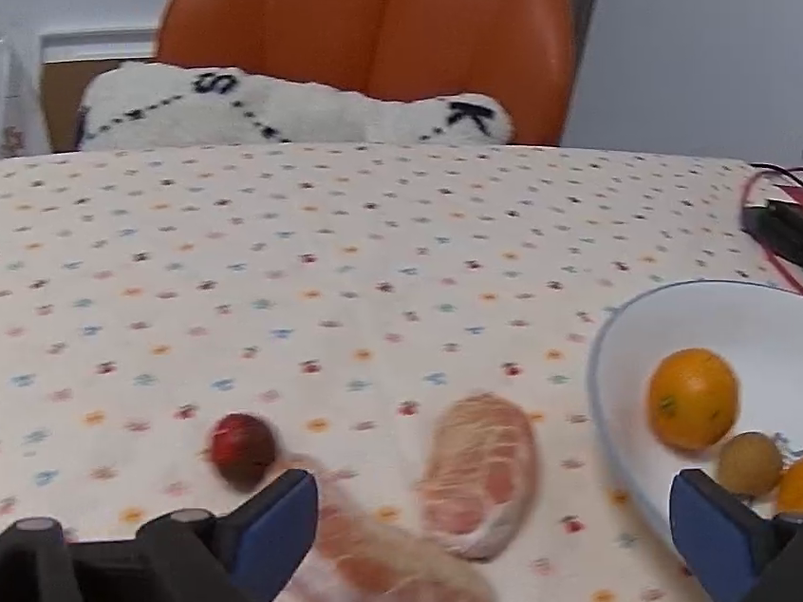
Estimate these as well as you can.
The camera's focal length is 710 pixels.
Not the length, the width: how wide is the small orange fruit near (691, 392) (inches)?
1.5 inches

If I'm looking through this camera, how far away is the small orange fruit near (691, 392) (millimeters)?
268 millimeters

